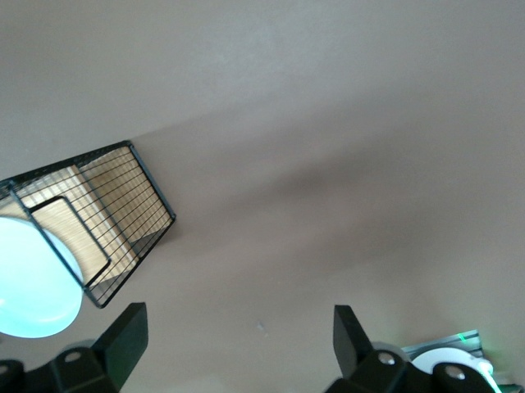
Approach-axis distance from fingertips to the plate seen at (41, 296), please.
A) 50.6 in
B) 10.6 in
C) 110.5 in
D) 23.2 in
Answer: B)
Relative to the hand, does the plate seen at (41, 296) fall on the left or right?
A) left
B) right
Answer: A)
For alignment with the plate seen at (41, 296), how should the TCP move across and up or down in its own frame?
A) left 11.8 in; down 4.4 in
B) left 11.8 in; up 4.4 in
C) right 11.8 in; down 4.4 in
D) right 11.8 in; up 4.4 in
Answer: A)
